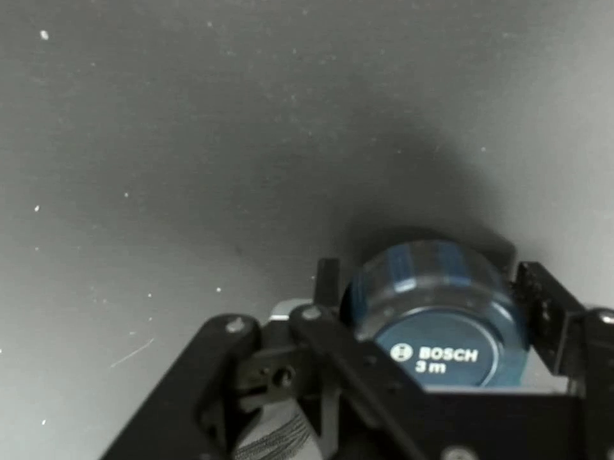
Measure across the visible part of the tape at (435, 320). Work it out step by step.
Physical size ≈ 5.2 cm
Opposite edges: (348, 315), (518, 312)
Size in pixels = sqrt((518 - 348)^2 + (315 - 312)^2) = 170 px
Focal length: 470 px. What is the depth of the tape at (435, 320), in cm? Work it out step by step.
Distance = focal length * physical size / size in pixels = 470 * 5.2 / 170 = 14.4 cm
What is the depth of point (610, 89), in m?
0.157
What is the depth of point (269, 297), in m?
0.192
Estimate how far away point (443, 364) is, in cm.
14.6
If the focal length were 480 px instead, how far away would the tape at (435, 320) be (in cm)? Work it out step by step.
Distance = focal length * physical size / size in pixels = 480 * 5.2 / 170 = 14.7 cm
